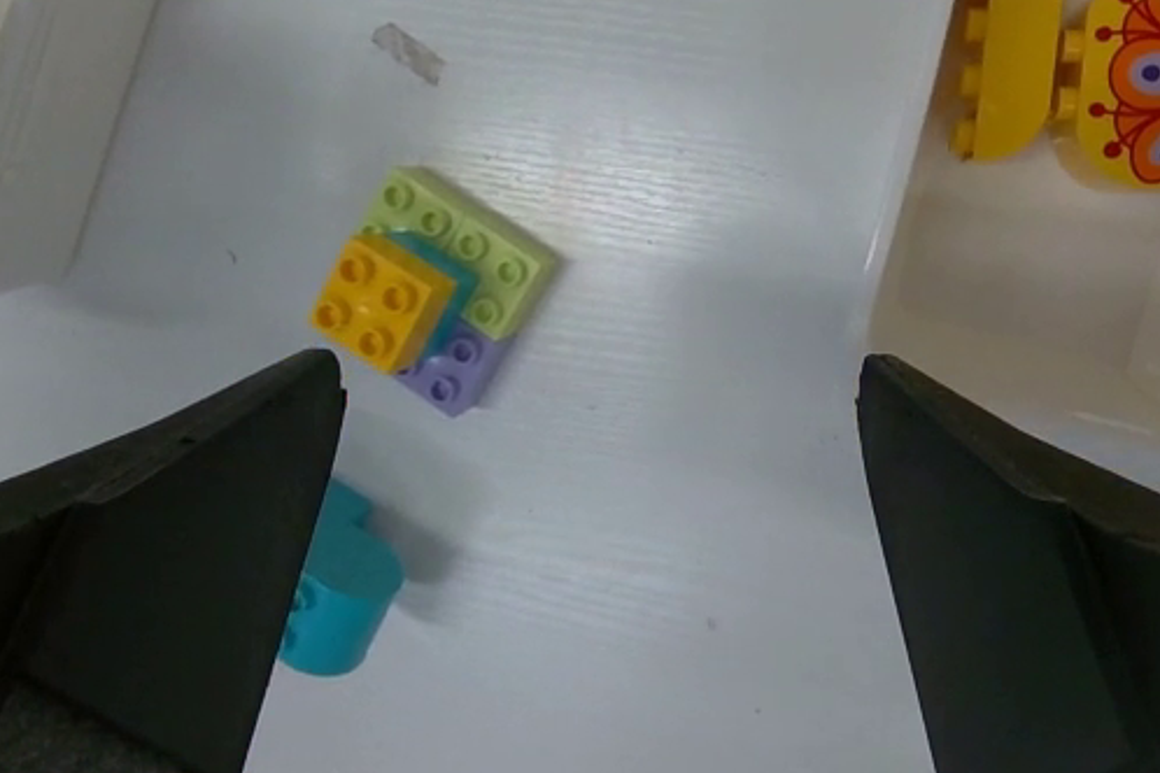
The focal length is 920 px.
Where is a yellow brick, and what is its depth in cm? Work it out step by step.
Pixel: (1007, 50)
Edges: (980, 47), (1056, 56)
Size in pixels = sqrt((1056 - 980)^2 + (56 - 47)^2) = 77 px
Real size: about 2.1 cm
Depth = focal length * real size / size in pixels = 920 * 2.1 / 77 = 25.1 cm
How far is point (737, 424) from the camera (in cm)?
31.1
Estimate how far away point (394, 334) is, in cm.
27.4
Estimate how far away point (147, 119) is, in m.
0.350
